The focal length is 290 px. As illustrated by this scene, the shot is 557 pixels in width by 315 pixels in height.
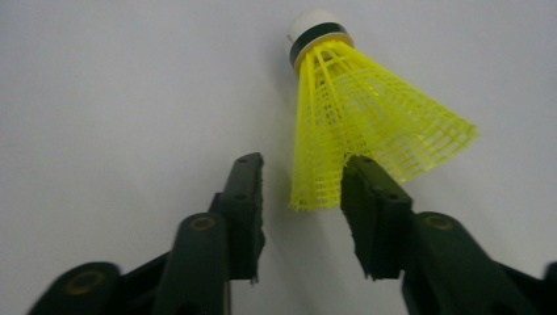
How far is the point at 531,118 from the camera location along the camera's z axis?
151 millimetres

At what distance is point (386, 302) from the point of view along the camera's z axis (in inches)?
4.98

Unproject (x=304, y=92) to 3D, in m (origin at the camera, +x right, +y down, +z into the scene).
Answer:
(0.009, -0.022, 0.096)

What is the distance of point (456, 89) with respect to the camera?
0.483 ft

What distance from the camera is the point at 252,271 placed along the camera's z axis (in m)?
0.072

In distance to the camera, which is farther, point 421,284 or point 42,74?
point 42,74

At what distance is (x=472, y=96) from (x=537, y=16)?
67 millimetres

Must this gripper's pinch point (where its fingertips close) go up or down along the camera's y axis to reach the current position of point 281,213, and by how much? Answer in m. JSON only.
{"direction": "down", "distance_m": 0.018}

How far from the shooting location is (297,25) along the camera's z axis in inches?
4.37

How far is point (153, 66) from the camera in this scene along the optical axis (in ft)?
0.421

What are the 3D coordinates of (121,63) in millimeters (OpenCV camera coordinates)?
(-70, -42, 127)

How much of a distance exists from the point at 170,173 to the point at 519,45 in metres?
0.195

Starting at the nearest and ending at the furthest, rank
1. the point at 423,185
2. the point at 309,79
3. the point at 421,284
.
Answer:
1. the point at 421,284
2. the point at 309,79
3. the point at 423,185

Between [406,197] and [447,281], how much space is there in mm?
22

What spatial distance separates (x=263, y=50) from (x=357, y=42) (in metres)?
0.048

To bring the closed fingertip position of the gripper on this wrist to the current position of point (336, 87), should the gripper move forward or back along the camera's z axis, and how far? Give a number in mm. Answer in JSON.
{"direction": "back", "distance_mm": 20}

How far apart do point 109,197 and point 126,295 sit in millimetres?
71

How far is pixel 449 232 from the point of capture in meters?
0.062

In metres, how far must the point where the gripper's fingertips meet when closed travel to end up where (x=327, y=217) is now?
0.029

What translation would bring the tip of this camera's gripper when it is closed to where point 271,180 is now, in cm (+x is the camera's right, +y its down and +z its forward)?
(-1.2, 0.4, 1.5)

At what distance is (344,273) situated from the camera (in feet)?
0.413

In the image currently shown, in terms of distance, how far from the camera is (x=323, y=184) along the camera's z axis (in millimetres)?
97

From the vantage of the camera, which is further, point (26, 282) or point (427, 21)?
point (427, 21)

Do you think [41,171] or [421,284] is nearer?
[421,284]

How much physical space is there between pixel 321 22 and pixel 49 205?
0.130m

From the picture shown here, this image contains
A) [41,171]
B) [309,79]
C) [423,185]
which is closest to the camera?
[309,79]

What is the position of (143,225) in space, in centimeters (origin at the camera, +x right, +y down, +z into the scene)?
(-5.6, 2.8, 11.8)
